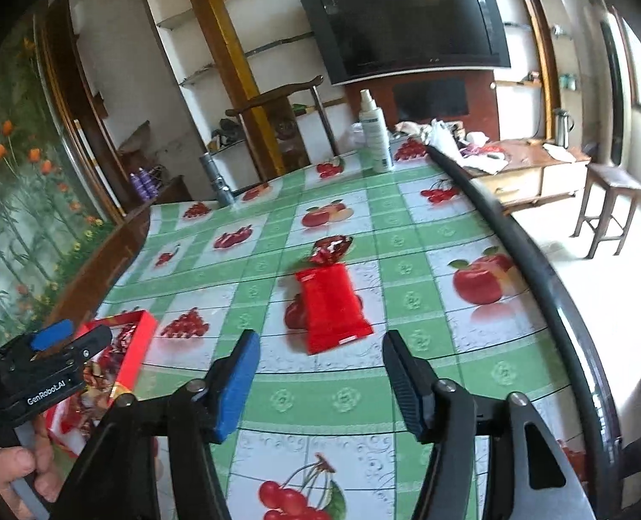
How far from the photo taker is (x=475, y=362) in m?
0.18

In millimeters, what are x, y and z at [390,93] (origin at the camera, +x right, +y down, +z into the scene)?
(419, -1011, 1308)

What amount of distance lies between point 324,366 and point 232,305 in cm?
16.2

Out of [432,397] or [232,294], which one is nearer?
[432,397]

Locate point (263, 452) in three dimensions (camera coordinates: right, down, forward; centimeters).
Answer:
(-4.8, 15.9, 17.1)

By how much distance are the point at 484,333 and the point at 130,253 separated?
5.437ft

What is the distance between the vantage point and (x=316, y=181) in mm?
568

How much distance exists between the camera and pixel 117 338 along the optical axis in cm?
30.3

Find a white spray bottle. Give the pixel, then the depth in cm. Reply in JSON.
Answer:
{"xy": [377, 133], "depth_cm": 45.1}

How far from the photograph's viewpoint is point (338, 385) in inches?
8.05

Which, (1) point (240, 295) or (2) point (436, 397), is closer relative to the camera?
(2) point (436, 397)

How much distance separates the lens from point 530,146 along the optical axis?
51.10 inches

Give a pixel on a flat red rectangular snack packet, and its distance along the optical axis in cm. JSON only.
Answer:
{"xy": [330, 308], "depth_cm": 25.7}

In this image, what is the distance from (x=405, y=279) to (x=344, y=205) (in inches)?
8.29

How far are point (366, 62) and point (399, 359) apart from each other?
1.55 meters

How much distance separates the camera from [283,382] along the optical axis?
22.1 centimetres

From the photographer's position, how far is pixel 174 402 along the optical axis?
0.06m

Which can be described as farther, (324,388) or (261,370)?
(261,370)

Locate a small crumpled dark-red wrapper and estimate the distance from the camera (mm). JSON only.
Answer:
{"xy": [333, 249], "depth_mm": 310}

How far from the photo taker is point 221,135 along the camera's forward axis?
1376 millimetres
